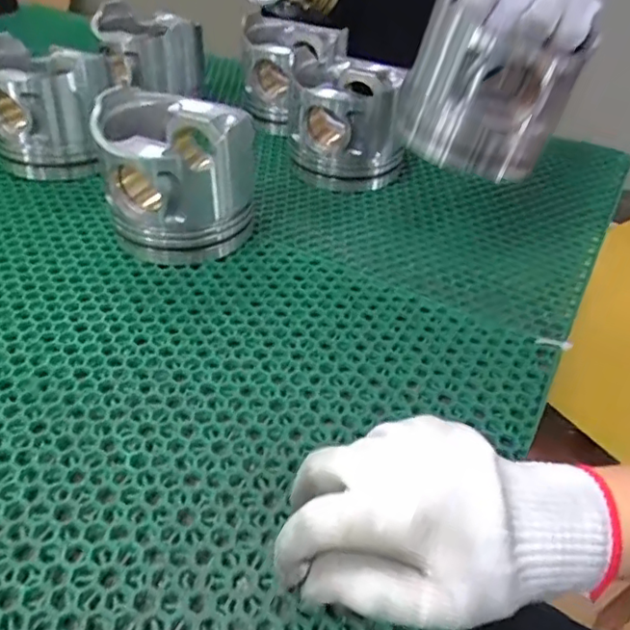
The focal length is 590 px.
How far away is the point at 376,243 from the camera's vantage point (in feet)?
1.61

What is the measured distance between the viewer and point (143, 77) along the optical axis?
1.987 ft

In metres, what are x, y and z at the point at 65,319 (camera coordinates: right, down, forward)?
(-0.168, 0.003, 0.395)

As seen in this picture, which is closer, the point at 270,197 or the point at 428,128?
the point at 428,128

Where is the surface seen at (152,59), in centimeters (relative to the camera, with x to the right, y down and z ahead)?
(-16.6, -26.1, 60.2)

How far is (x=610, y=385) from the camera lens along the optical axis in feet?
4.80

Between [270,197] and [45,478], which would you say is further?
[270,197]

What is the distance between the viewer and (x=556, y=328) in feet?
1.37

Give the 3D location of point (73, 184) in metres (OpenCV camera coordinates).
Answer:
(-0.214, -0.116, 0.524)

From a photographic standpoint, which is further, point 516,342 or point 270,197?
point 270,197

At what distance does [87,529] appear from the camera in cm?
28.5

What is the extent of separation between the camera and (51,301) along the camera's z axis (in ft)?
1.34

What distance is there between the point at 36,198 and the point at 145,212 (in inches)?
5.58

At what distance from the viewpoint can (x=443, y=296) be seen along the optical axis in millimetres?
439

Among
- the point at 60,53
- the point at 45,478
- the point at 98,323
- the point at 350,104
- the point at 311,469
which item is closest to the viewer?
the point at 311,469

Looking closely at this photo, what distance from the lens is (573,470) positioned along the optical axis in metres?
0.28

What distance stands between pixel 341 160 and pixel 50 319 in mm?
283

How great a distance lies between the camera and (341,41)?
593 millimetres

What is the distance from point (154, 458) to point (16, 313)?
0.16 meters

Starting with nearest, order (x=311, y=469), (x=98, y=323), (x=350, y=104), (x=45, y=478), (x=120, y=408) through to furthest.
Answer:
(x=311, y=469)
(x=45, y=478)
(x=120, y=408)
(x=98, y=323)
(x=350, y=104)

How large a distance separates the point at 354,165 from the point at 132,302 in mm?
247

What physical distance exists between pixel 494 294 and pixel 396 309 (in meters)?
0.08

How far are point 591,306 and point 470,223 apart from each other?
96.4 centimetres
